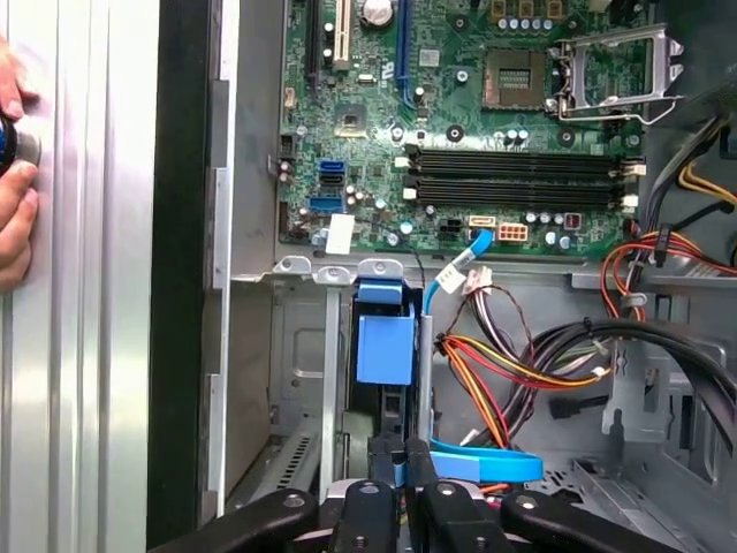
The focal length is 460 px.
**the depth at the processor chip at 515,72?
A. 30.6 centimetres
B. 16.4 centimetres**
A.

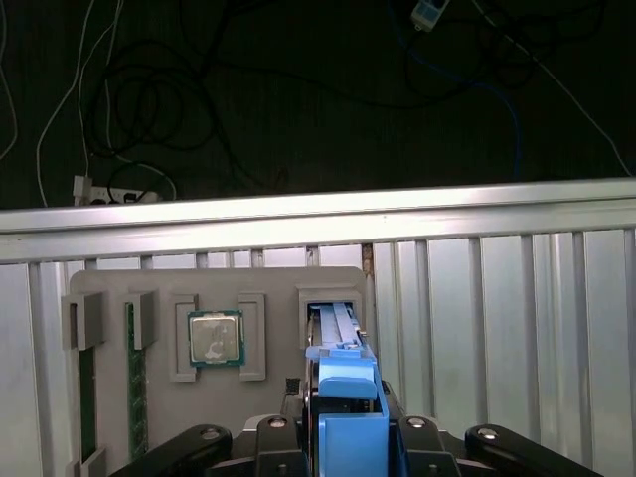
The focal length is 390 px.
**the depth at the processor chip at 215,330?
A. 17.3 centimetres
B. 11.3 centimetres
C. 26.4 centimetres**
C.

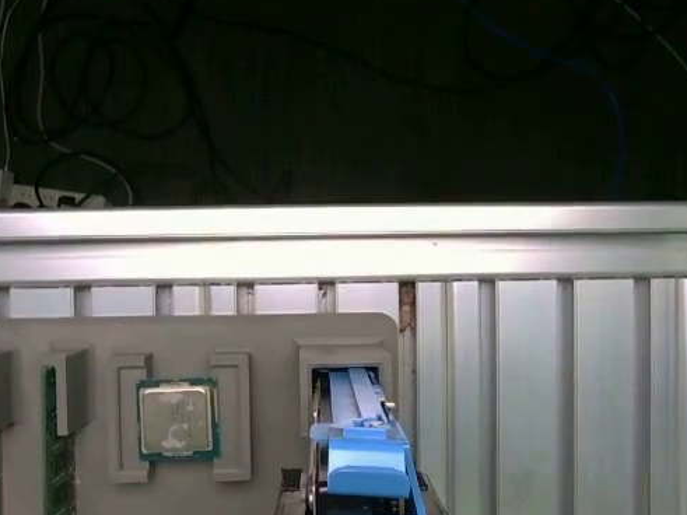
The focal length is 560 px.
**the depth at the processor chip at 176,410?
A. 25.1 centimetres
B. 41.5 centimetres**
A.

